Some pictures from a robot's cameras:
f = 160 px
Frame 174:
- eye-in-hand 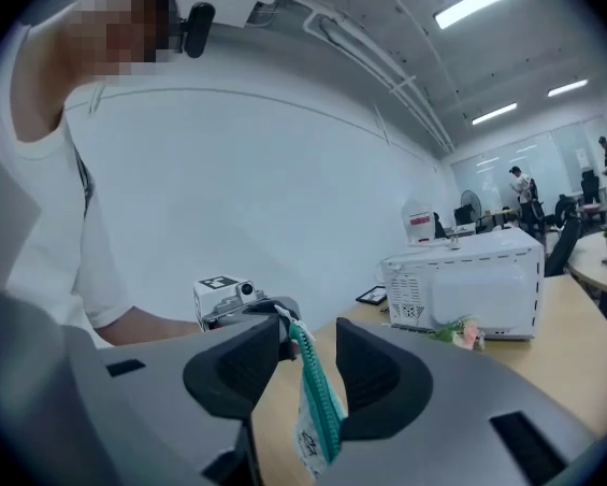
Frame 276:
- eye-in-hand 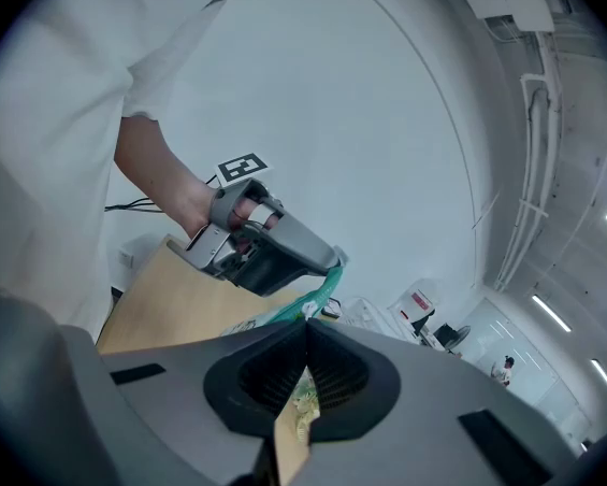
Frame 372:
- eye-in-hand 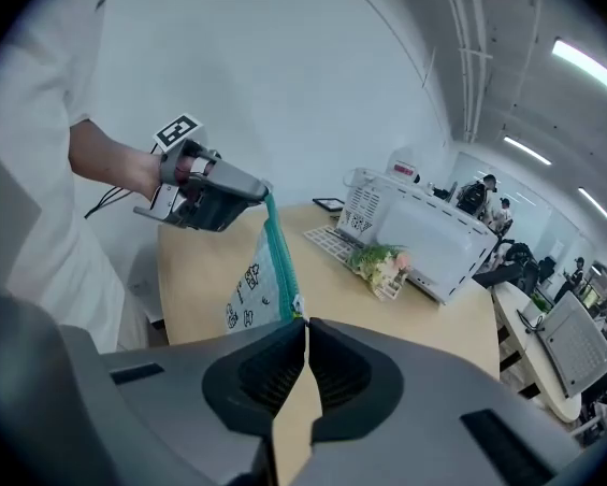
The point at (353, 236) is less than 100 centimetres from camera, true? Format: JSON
{"result": true}
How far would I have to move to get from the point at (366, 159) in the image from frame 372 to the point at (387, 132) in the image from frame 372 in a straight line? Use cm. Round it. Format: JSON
{"result_cm": 36}
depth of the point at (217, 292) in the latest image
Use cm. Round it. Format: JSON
{"result_cm": 31}
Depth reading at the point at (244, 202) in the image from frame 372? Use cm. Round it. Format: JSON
{"result_cm": 22}
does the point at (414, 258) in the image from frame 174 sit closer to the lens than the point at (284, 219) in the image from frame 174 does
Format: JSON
{"result": true}
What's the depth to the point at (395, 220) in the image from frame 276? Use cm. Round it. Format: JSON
{"result_cm": 94}
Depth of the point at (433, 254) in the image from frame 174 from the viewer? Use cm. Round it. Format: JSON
{"result_cm": 40}
